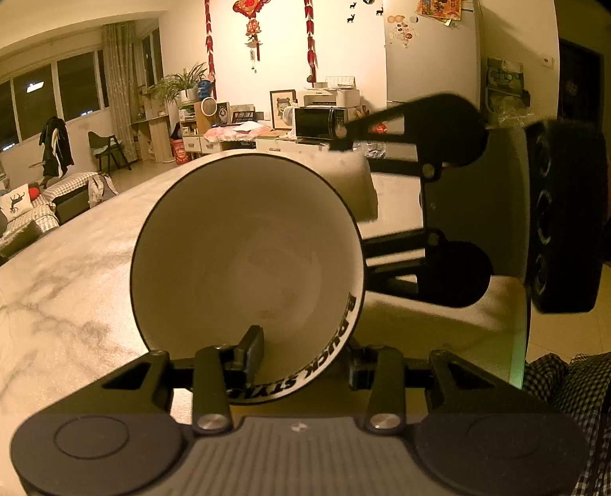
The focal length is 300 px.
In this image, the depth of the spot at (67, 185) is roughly 2.2 metres.
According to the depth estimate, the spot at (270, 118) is 3.0 metres from the camera.
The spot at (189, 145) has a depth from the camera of 3.3 metres.
